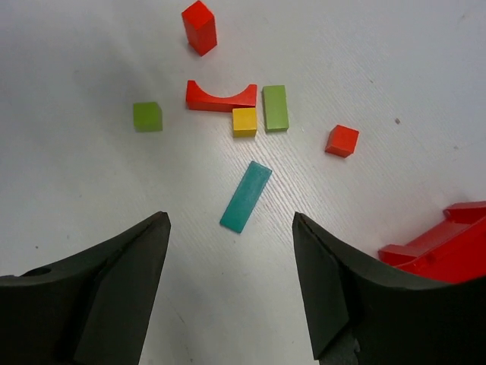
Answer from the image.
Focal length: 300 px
Question: The flat teal wooden bar — how long is it? Report lengths in centimetres.
Answer: 7.6 cm

Question: How long is it, the lime-green oblong block? Report lengths in centimetres.
Answer: 5.3 cm

Question: At what distance from the camera does the red plastic bin appear? Report lengths in centimetres.
Answer: 25.0 cm

Question: What gripper opening do I need for the lime-green oblong block? Report lengths in centimetres.
Answer: 2.5 cm

Question: open gripper how much for the flat teal wooden bar? Report lengths in centimetres.
Answer: 2.5 cm

